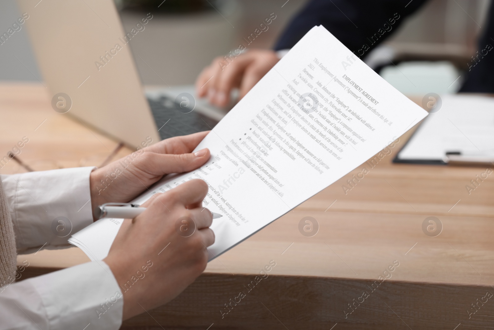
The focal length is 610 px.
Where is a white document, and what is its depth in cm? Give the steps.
Position in the image: (286, 142)
Opposite edges: (96, 259), (380, 78)
Size in pixels = √((380 - 96)² + (259 - 78)²) = 337 px
Real size ≈ 30.9 cm
Depth = focal length · real size / size in pixels = 610 · 30.9 / 337 = 55.9 cm
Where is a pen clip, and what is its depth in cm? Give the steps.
Position in the image: (120, 205)
Opposite edges: (100, 205), (138, 205)
Size in pixels = 138 - 100 = 38 px
Real size ≈ 3.4 cm
Depth = focal length · real size / size in pixels = 610 · 3.4 / 38 = 54.6 cm
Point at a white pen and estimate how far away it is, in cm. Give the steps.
Position in the image: (124, 211)
Opposite edges: (94, 210), (222, 216)
Size in pixels = √((222 - 94)² + (216 - 210)²) = 128 px
Real size ≈ 11.0 cm
Depth = focal length · real size / size in pixels = 610 · 11.0 / 128 = 52.4 cm
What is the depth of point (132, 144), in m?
0.82
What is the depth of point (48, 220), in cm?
63.0
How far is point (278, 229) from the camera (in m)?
0.64
